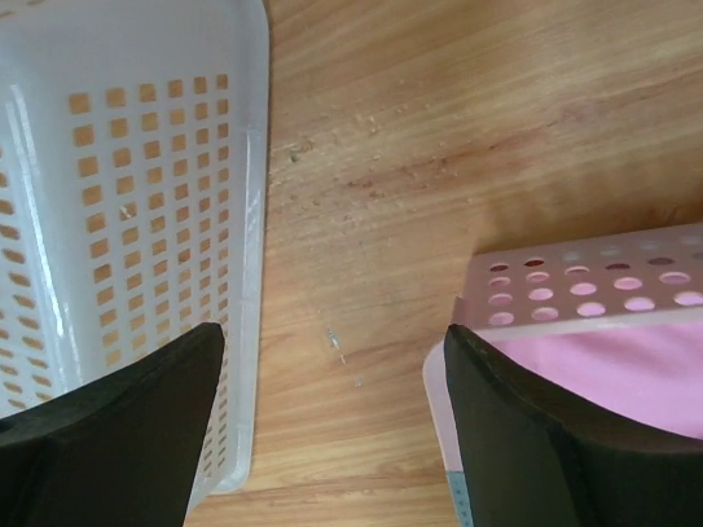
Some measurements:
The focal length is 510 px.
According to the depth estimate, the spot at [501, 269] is 0.22 meters from the camera.
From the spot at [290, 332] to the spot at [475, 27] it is 0.18 meters.
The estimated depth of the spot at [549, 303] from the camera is 0.18 meters.
